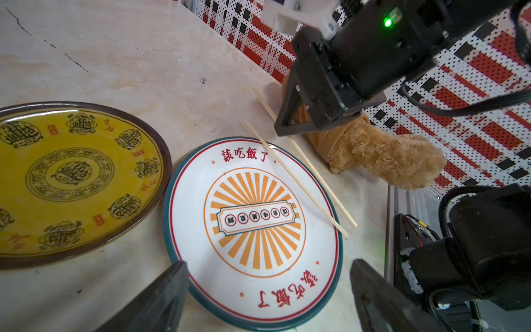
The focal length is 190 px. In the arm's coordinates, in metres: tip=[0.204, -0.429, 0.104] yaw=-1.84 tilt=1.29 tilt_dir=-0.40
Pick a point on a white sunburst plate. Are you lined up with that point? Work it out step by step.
White sunburst plate: at (201, 258)
Spot straight below the gripper: (229, 302)
Gap right in the picture ≈ -0.028 m
Gap up in the picture ≈ 0.029 m
Picture right, in the arm's axes = (cos(yaw), sin(yaw)) = (cos(-1.84), sin(-1.84)) = (-0.266, -0.964)
Picture up, in the arm's axes = (-sin(yaw), cos(yaw)) = (0.964, -0.266)
Move = gap right × picture right + gap up × picture up = -0.028 × (-0.266, -0.964) + 0.029 × (0.964, -0.266) = (0.035, 0.019) m
Goal = tip + move = (0.204, -0.429) + (0.035, 0.019) = (0.239, -0.410) m
Length of the move = √(0.035² + 0.019²) = 0.040 m
Lined up (within 0.02 m)? 0.040 ≥ 0.02, so no
